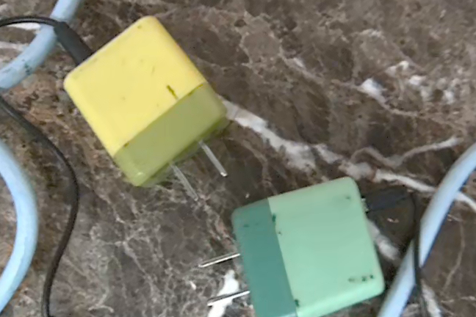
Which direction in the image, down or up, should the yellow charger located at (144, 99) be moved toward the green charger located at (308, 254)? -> down
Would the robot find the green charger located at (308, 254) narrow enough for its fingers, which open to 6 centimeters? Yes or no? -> yes
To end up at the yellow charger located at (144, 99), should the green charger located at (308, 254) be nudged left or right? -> left
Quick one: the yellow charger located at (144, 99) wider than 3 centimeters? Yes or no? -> yes
